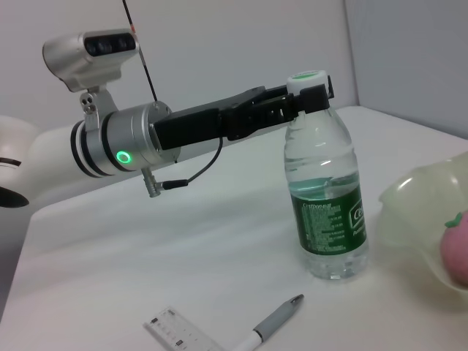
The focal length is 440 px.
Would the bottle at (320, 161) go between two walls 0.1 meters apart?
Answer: yes
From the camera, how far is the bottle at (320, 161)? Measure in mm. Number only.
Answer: 353
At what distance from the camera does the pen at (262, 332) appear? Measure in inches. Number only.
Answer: 13.7
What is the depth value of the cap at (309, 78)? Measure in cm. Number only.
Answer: 33.7
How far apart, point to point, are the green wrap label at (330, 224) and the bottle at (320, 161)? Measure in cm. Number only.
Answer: 5.5
